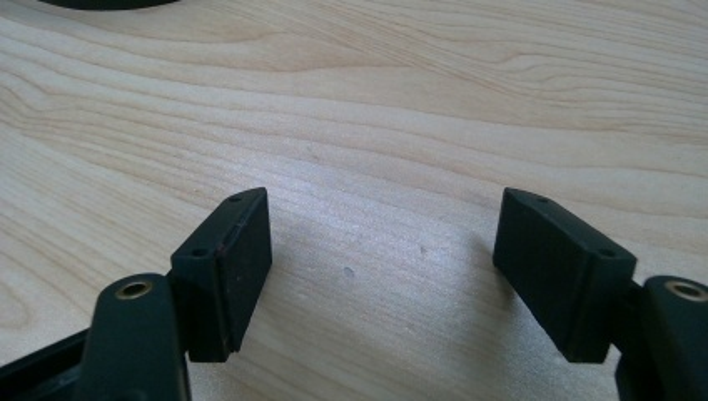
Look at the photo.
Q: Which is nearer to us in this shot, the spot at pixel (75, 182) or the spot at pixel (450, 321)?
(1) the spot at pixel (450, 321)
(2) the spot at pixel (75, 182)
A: (1) the spot at pixel (450, 321)
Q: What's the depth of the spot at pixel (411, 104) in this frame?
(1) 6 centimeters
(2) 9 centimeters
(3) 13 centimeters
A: (3) 13 centimeters
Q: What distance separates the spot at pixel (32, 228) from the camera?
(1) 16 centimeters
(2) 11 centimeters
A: (2) 11 centimeters
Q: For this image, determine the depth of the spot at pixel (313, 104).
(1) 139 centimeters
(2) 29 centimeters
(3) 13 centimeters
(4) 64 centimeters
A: (3) 13 centimeters
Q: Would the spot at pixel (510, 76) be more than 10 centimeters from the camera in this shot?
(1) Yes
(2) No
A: (1) Yes
